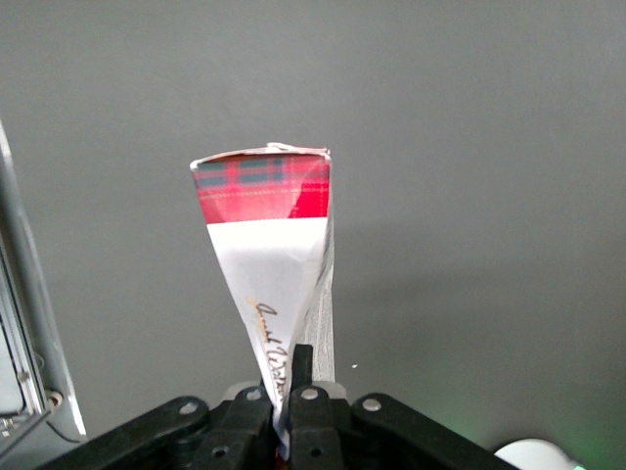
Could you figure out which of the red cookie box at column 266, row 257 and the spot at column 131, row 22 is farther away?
The farther one is the spot at column 131, row 22.

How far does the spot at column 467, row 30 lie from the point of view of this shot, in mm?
The spot at column 467, row 30 sits about 494 mm away.

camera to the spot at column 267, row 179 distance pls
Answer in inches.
The depth is 4.9 in.

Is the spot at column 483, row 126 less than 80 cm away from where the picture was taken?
Yes.

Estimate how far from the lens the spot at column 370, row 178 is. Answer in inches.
Roughly 20.7 in from the viewpoint.

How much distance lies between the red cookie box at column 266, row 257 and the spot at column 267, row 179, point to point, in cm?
roughly 2.6 cm

